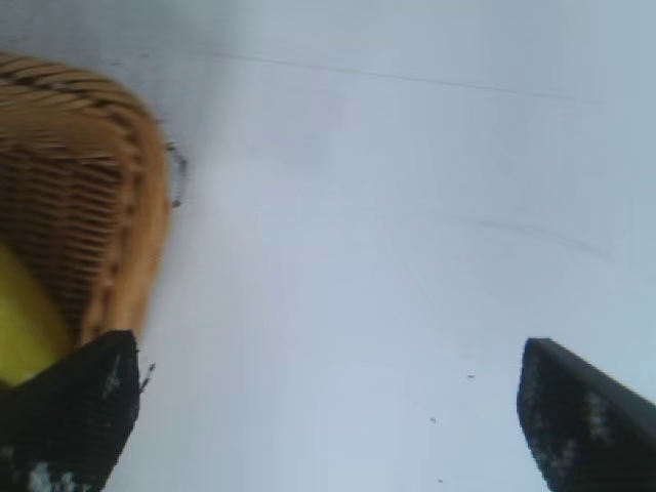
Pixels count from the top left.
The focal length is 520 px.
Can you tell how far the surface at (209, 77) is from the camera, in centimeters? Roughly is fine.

27

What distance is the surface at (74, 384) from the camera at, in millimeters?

92

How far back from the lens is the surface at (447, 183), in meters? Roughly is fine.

0.27

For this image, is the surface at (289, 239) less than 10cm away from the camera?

No

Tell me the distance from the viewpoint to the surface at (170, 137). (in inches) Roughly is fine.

11

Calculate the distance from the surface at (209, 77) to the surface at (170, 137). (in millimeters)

37

